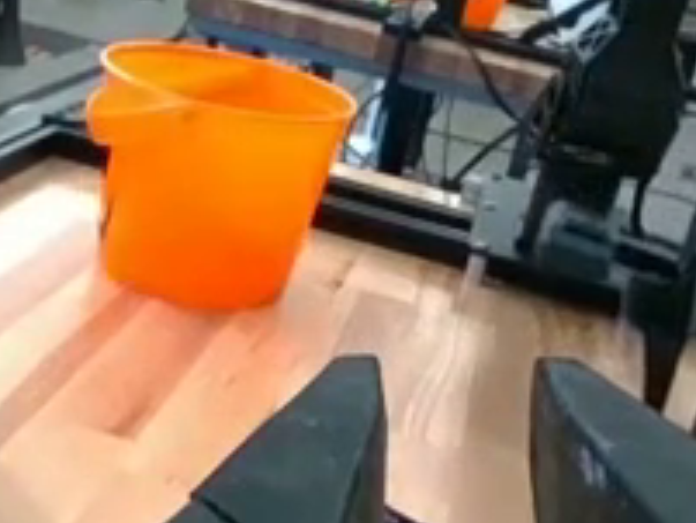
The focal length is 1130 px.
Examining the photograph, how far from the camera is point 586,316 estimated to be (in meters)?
0.77

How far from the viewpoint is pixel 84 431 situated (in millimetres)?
484

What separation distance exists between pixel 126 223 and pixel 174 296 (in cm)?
4.9

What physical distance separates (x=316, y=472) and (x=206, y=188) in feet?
1.76

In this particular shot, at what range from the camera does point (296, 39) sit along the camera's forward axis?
1938 millimetres

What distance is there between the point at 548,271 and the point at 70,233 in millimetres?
321

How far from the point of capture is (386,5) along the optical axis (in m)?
2.03

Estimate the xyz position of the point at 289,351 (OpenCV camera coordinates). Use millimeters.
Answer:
(-32, 48, 608)

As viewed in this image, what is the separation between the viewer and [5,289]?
603mm

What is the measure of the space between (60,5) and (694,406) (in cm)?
547.1

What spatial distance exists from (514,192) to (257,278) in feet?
0.94

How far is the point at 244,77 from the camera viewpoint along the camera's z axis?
27.74 inches

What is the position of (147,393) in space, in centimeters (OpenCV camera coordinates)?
(-9.4, 6.1, 53.0)

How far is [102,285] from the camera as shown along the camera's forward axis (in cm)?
63.2

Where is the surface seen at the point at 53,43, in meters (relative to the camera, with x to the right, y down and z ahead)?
(-1.353, -1.006, 5.144)

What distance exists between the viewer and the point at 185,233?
0.62 metres

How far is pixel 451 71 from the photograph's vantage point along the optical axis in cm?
201.2

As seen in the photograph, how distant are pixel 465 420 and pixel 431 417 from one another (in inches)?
0.73
